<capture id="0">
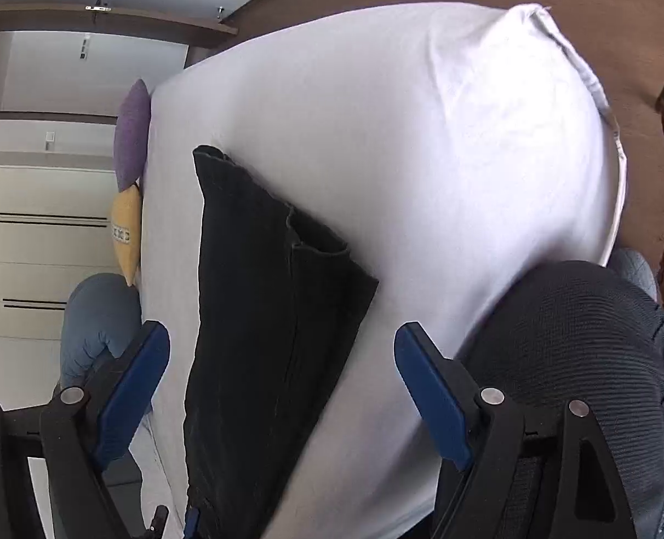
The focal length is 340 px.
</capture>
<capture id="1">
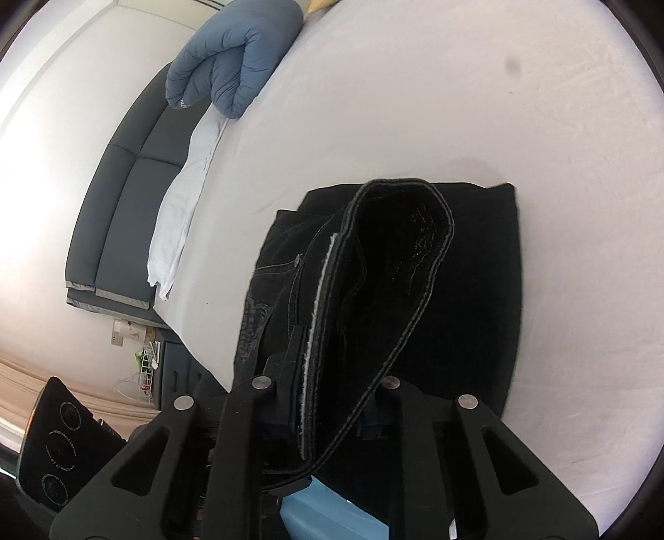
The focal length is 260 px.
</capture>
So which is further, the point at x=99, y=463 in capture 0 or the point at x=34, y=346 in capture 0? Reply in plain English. The farther one is the point at x=34, y=346 in capture 0.
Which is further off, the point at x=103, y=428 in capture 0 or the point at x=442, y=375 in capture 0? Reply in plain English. The point at x=442, y=375 in capture 0 is farther.
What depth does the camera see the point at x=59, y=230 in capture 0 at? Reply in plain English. Around 87.2 in.
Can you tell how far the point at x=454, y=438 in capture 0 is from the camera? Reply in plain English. Looks like 3.0 in.
